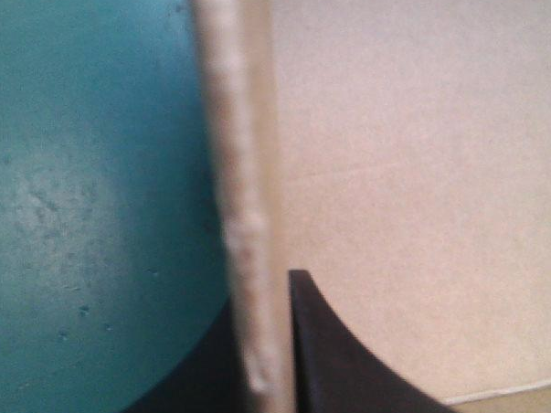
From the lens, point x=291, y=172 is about 0.155 metres away.
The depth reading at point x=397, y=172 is 0.158 metres.
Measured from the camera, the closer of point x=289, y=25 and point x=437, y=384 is point x=289, y=25.
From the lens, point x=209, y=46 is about 0.145 metres away.
